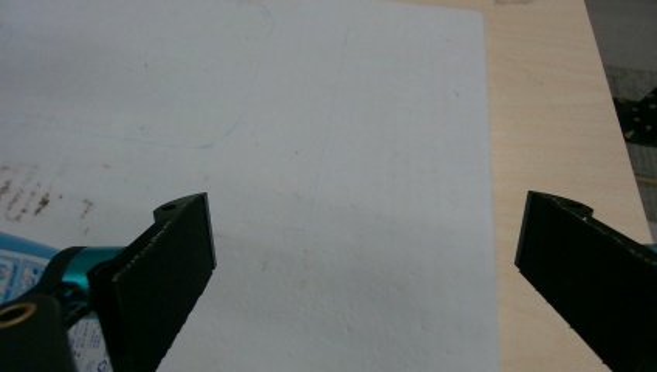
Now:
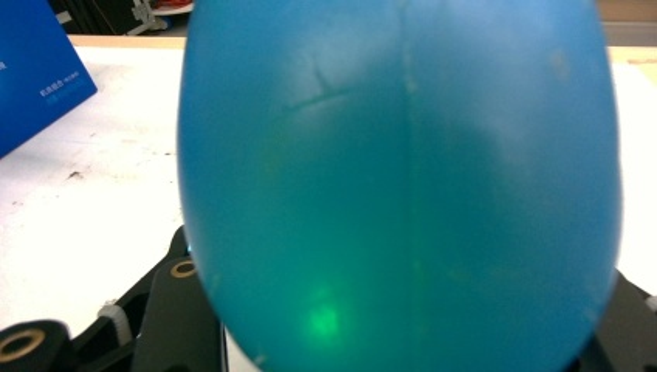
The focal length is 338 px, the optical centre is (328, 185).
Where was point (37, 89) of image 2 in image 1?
out of view
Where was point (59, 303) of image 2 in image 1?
out of view
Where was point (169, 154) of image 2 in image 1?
out of view
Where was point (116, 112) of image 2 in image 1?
out of view
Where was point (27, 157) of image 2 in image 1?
out of view
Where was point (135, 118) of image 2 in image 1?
out of view
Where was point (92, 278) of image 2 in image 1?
out of view
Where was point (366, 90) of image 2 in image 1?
out of view
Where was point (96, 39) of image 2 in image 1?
out of view
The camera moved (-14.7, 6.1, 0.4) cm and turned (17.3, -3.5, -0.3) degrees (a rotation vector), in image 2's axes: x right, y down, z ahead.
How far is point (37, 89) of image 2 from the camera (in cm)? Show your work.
Same point in image 1: out of view, so can't triangulate
Estimated depth ≈ 32.3 cm
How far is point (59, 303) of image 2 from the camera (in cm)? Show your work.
Same point in image 1: out of view, so can't triangulate
Estimated depth ≈ 19.6 cm
